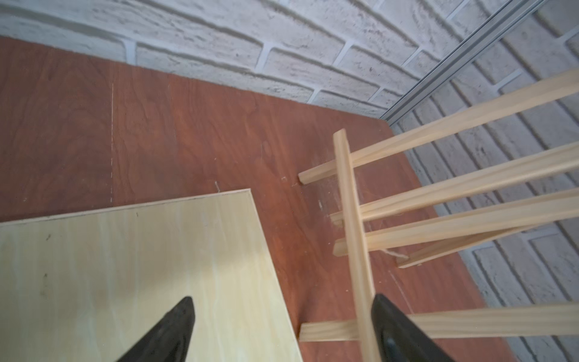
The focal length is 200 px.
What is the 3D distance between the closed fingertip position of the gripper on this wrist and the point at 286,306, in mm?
145

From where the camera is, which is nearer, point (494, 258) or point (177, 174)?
point (177, 174)

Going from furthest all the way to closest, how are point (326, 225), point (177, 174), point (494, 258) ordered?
point (494, 258) → point (326, 225) → point (177, 174)

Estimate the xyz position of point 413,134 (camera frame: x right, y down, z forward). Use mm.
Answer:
(135, -49, 214)

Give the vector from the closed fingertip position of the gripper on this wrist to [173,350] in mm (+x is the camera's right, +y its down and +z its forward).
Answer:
(-42, 8, -20)

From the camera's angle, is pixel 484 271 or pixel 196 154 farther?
pixel 484 271

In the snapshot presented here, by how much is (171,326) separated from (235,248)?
147 millimetres

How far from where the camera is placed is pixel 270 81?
38.1cm

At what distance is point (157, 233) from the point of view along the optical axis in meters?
0.191

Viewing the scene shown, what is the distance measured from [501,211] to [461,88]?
1.577 ft

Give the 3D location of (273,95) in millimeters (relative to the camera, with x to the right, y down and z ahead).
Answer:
(-23, -167, 407)

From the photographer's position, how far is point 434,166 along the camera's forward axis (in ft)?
1.845

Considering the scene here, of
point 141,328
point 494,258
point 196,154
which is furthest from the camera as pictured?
point 494,258

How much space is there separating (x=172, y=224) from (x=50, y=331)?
97mm

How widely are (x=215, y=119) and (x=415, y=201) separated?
263 mm

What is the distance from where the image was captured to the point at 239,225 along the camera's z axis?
232 millimetres

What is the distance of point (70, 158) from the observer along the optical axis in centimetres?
18.7

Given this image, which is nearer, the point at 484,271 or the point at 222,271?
the point at 222,271

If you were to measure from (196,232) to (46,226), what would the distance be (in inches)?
4.28

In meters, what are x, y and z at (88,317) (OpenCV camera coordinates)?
(-0.144, 0.091, 0.147)

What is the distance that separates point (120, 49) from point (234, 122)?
16.1cm

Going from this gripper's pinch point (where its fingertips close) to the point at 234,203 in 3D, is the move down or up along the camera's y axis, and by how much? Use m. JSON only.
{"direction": "up", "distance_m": 0.029}

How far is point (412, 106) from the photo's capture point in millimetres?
563

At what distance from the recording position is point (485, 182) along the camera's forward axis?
0.541 feet

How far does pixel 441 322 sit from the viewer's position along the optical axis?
148mm

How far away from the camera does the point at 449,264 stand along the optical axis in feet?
1.362

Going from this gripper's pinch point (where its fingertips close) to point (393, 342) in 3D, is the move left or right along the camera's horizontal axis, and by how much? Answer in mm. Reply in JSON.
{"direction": "right", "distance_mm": 41}
